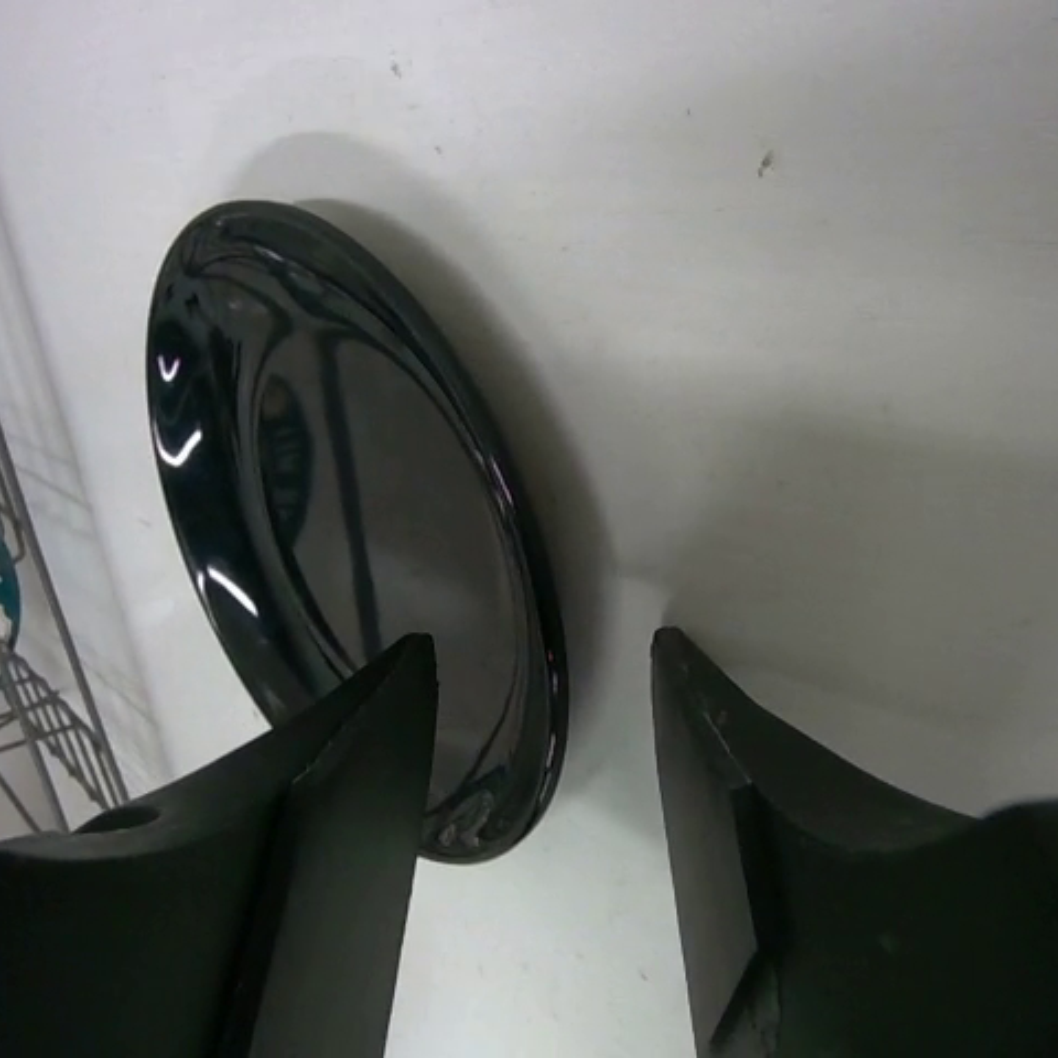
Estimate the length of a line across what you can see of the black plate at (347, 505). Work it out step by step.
Actual span ≈ 14.1 cm
Edges: (226, 205), (487, 856)
Span in pixels = √((487 - 226)² + (856 - 205)²) = 701 px
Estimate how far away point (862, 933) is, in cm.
4.6
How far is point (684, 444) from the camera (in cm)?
13.3
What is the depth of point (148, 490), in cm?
30.0
